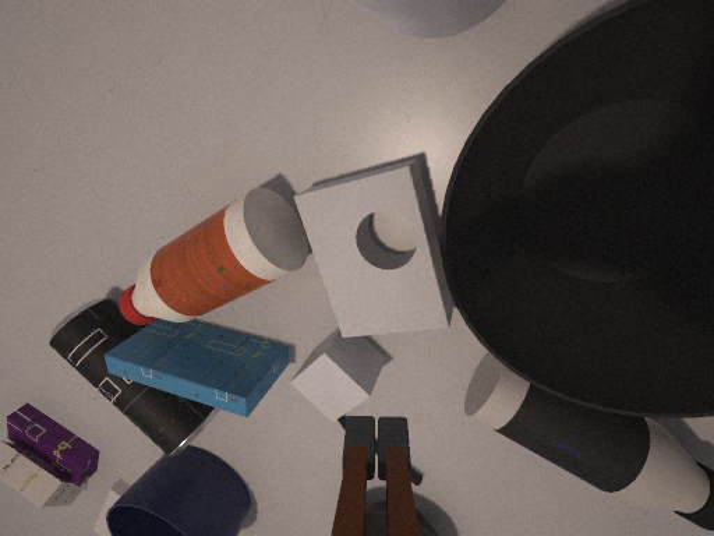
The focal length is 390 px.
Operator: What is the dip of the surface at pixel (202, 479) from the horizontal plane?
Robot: Around 86°.
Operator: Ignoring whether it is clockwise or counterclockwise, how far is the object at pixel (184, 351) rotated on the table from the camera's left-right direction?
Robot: Around 4°.
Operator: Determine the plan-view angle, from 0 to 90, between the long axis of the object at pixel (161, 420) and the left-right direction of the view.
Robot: Around 43°.
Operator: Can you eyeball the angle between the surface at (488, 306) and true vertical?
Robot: Around 22°.
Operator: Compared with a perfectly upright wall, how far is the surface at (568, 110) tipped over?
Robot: Around 35°.
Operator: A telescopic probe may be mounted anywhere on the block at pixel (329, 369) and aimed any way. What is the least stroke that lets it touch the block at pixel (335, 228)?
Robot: Around 0.6 cm.
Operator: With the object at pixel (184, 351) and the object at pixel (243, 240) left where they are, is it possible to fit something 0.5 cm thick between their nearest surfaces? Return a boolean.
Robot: True
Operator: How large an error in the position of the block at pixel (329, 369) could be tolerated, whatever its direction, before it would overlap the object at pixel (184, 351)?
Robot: Around 2.0 cm.
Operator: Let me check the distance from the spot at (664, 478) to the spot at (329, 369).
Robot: Around 17.8 cm.
